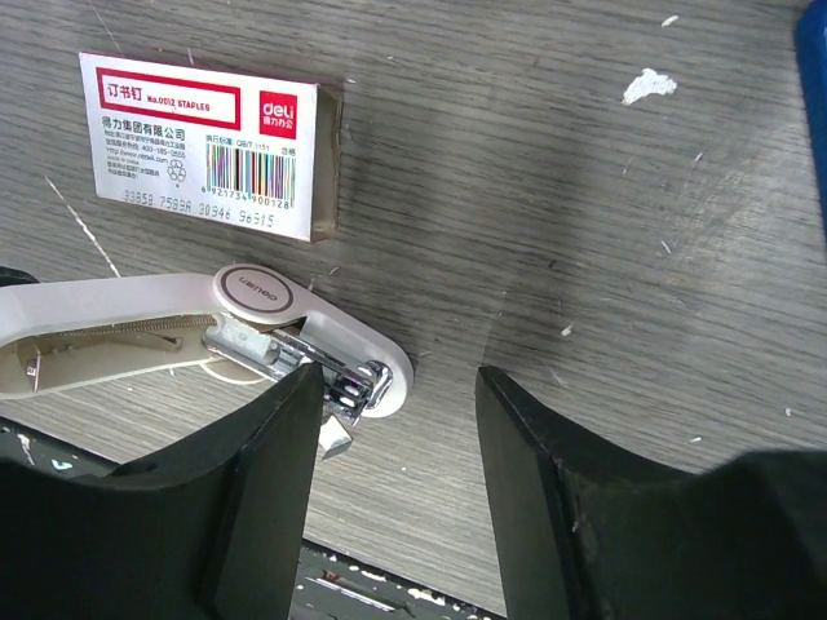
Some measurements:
### distance from the stapler at column 246, row 323 to the box at column 234, row 149?
~4.7 cm.

### The box width?
~3.7 cm.

### The box — depth?
~12.6 cm.

